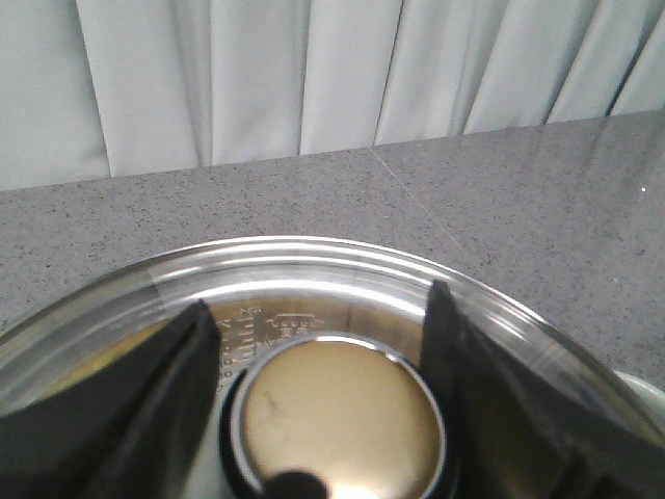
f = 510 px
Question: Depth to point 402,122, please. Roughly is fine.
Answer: 59 cm

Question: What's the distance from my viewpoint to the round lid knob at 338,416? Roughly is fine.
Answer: 9 cm

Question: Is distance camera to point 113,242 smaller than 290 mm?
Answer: no

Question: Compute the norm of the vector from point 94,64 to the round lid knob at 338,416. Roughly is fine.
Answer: 40 cm

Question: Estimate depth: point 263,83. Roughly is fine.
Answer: 49 cm

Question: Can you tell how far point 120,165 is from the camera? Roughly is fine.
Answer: 48 cm

